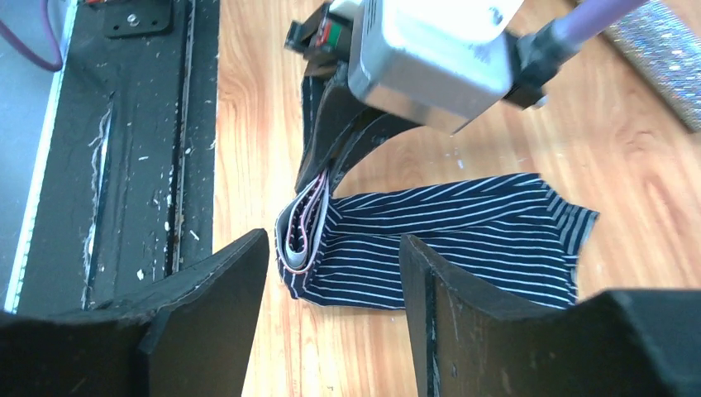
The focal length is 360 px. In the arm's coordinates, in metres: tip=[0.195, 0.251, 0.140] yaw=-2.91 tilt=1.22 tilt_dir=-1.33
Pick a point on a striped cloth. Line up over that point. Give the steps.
Striped cloth: at (498, 222)
Where the gripper would land: (346, 276)
Error right in the image ≈ 0.119 m
Error up in the image ≈ 0.041 m
Image right, in the arm's axes = (cos(yaw), sin(yaw)) = (cos(-2.91), sin(-2.91)) = (-0.973, -0.230)
Image up, in the arm's axes = (-sin(yaw), cos(yaw)) = (0.230, -0.973)
Move = error right × image right + error up × image up = 0.119 × (-0.973, -0.230) + 0.041 × (0.230, -0.973) = (-0.106, -0.067) m
Target = tip + move = (0.195, 0.251) + (-0.106, -0.067) = (0.089, 0.184) m
Distance to move = √((-0.106)² + (-0.067)²) = 0.125 m
Lined up before the move (within 0.02 m)? 0.125 ≥ 0.02, so no
